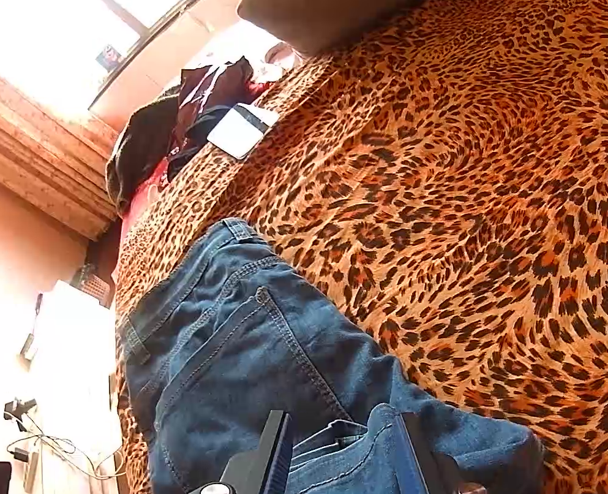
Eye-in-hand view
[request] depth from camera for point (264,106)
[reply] Somewhere near 52.3 cm.
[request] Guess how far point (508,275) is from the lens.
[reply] 20.0 cm, roughly.
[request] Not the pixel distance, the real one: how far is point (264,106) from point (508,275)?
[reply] I get 43.1 cm.
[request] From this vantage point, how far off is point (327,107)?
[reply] About 42.1 cm from the camera.
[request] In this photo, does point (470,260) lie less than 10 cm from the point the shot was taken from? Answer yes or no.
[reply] No.
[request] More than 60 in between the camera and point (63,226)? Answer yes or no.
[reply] Yes.
